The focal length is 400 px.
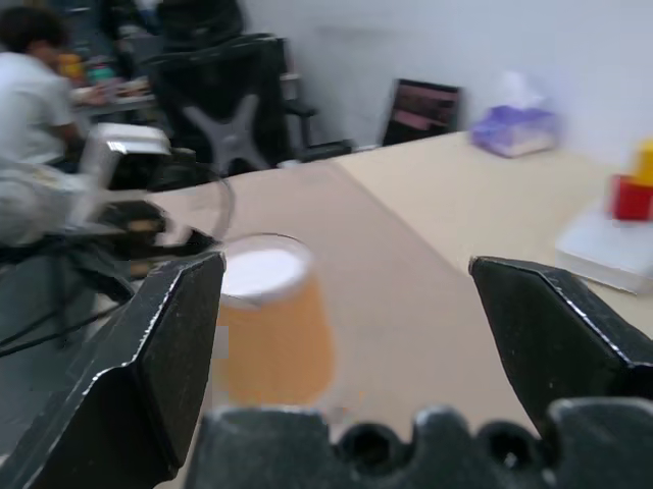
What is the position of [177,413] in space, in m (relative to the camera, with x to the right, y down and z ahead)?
(-0.024, 0.029, 0.066)

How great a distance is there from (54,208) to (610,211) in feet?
1.871

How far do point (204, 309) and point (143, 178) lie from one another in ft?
0.869

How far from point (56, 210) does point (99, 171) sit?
0.066m

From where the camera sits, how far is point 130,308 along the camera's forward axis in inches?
2.62

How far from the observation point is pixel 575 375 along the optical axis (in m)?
0.064

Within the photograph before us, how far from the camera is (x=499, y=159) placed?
2.359 ft

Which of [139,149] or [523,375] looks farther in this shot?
[139,149]

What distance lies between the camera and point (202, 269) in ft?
0.270

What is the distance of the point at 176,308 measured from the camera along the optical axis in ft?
0.225

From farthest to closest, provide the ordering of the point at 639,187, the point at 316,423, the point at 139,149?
the point at 639,187, the point at 139,149, the point at 316,423

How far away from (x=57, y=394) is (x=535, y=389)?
79 millimetres

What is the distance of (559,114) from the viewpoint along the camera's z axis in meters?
0.720

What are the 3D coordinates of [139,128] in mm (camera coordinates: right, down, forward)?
(-144, -88, 312)

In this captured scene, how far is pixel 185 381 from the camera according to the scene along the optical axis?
2.79 inches

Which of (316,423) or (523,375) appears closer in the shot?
(316,423)

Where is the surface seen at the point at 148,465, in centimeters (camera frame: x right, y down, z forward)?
(-2.7, 3.4, 6.0)

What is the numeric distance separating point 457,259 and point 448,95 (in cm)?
64.2

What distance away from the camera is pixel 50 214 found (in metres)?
0.325

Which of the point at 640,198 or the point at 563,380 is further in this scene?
the point at 640,198

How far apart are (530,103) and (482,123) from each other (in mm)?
88

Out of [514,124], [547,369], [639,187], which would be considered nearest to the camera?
[547,369]

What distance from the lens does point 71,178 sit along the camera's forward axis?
328 millimetres
